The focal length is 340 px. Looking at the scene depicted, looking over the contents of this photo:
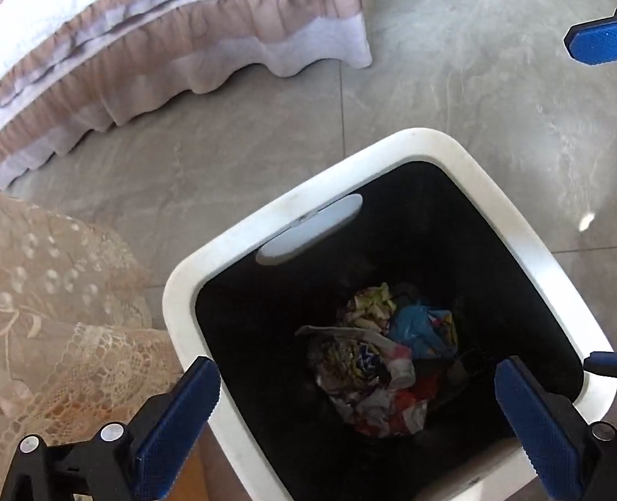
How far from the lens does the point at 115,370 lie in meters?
0.18

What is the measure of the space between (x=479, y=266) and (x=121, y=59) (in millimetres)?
702

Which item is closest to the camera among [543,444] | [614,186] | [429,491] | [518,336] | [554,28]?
[543,444]

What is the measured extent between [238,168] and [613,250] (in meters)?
0.64

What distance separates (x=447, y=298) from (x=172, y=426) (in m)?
0.31

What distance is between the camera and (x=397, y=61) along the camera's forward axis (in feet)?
1.94

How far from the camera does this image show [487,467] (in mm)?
127

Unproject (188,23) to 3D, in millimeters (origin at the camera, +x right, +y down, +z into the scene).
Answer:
(-224, -394, 475)

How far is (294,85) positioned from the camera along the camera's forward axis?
62.1cm

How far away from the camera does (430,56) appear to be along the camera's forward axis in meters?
0.58

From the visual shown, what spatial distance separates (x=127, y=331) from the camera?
0.22 meters

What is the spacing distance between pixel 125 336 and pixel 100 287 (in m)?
0.17

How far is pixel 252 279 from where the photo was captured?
0.23 meters

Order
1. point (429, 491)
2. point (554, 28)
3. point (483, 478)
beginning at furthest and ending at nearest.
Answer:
1. point (554, 28)
2. point (429, 491)
3. point (483, 478)

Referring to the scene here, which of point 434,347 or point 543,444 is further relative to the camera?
point 434,347

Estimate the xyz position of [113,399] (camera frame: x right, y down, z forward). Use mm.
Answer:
(-131, 93, 181)

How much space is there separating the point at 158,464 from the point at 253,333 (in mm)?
193

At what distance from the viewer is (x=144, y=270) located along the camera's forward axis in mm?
436

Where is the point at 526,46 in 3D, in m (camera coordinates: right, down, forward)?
(0.466, -0.473, 0.549)

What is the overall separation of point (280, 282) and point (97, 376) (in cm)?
15.2

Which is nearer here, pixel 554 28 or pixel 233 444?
pixel 233 444

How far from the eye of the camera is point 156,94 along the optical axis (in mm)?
636

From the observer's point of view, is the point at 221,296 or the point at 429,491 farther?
the point at 221,296
